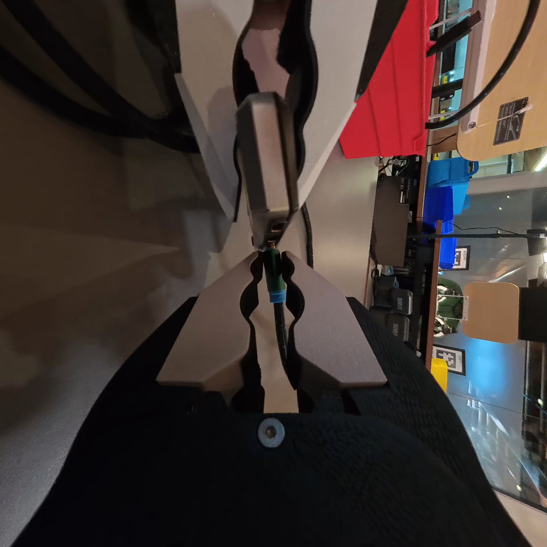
> Depth of the point at 367,263 from the viewer? Answer in a sentence.
Along the camera's viewing axis, the point at 367,263 is 53.3 centimeters out.
> nearer the camera? the point at 471,413 or the point at 153,240
Answer in a sentence.
Of the point at 471,413 and the point at 153,240, the one in front from the camera's view is the point at 153,240.
> Camera distance of the point at 324,116? Answer in a sentence.
In this image, the depth of the point at 324,116 is roughly 9.8 centimeters.
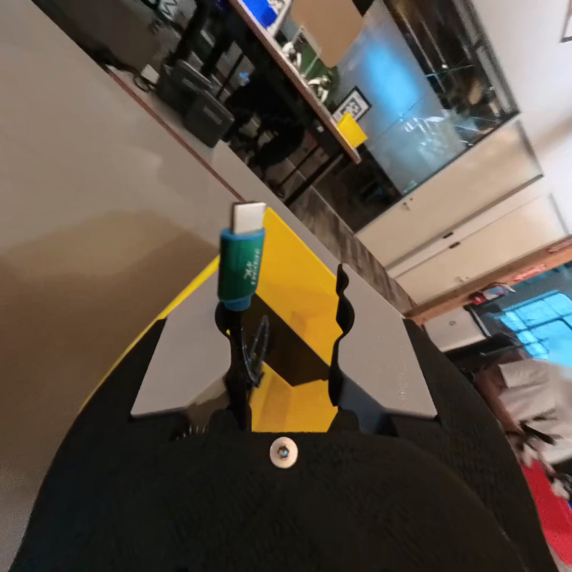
> Depth of the point at 27,64 from the viewer? Answer in a sentence.
Along the camera's viewing axis, the point at 27,64 is 30.7 centimeters out.
> nearer the camera? the point at 407,238 or the point at 255,256
Answer in a sentence.
Of the point at 407,238 and the point at 255,256, the one in front from the camera's view is the point at 255,256.
> Camera distance of the point at 236,383? Answer in a sentence.
In this image, the depth of the point at 236,383 is roughly 7.6 centimeters.
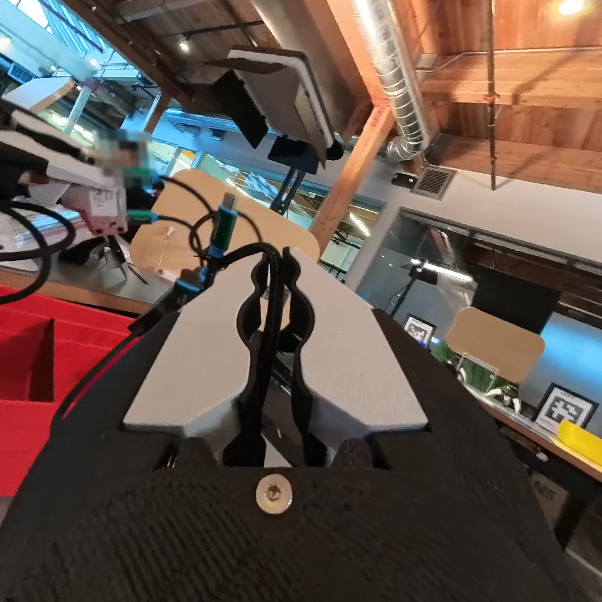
> Depth of the point at 212,1 from the viewer? Answer in a sentence.
Along the camera's viewing axis, the point at 212,1 is 336.3 centimeters out.
> nearer the camera? the point at 442,32 or the point at 313,16
Answer in a sentence.
Of the point at 442,32 and the point at 313,16, the one in front from the camera's view is the point at 313,16.
> Camera distance of the point at 397,42? Answer in a sentence.
In this image, the depth of the point at 397,42 is roughly 207.9 centimeters.
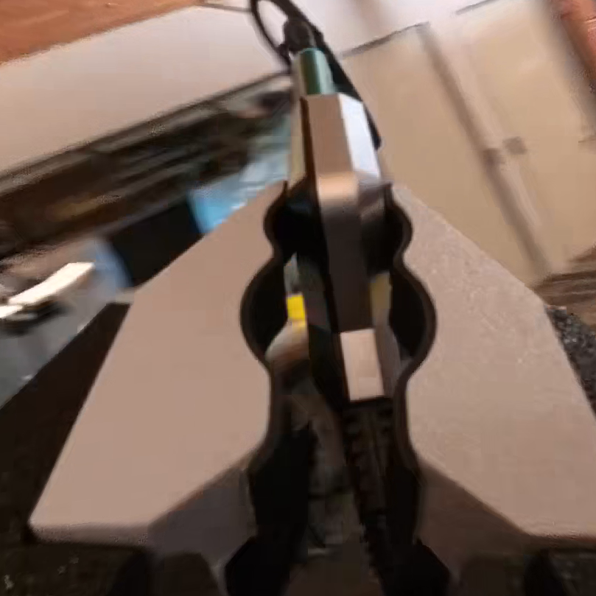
> Depth of the point at 253,132 from the viewer? Answer in a sentence.
Along the camera's viewing axis, the point at 253,132 is 436.0 centimeters out.
> nearer the camera? the point at 275,177 or the point at 48,419
Answer in a sentence.
Of the point at 275,177 and the point at 48,419, the one in front from the camera's view is the point at 48,419.
> Camera distance of the point at 591,40? Answer in a sentence.
In this image, the depth of the point at 591,40 is roughly 347.7 centimeters.
